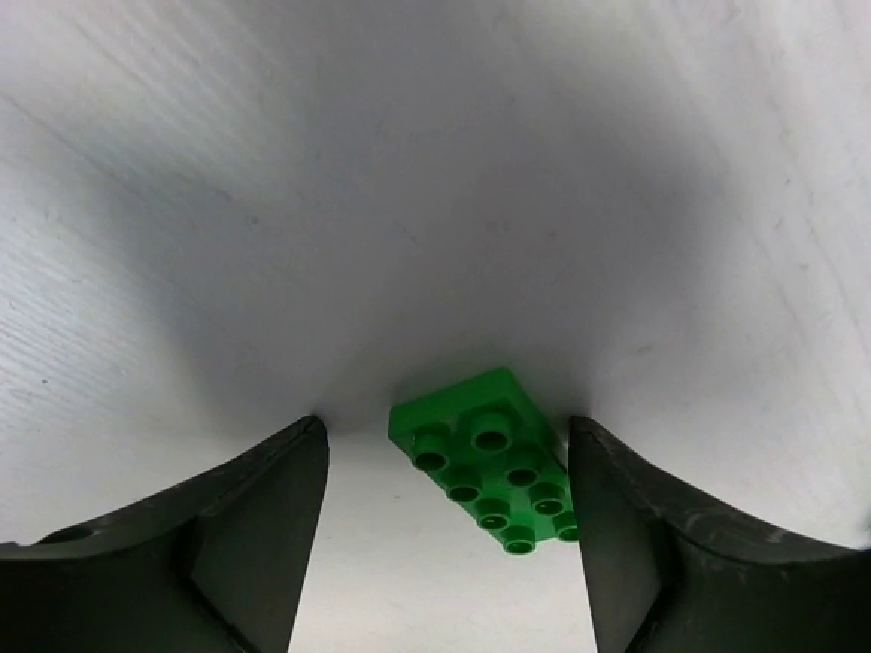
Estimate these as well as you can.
Camera-to-green lego located at <482, 440> range? Spell it out.
Answer:
thirteen centimetres
